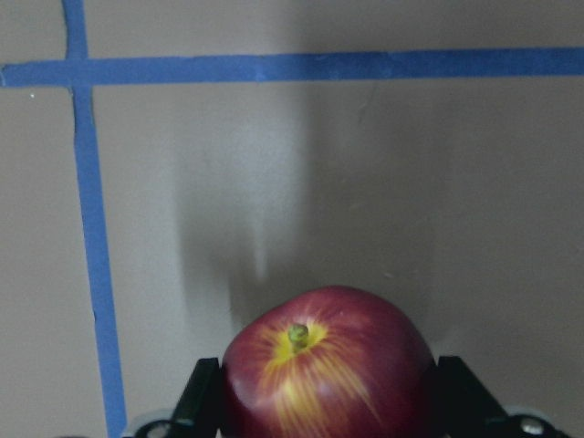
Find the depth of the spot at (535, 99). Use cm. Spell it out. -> Sixteen centimetres
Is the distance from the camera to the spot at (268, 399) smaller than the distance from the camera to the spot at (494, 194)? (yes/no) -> Yes
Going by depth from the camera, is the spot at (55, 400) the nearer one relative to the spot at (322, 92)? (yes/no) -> No
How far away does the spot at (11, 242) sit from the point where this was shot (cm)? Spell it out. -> Eighteen centimetres
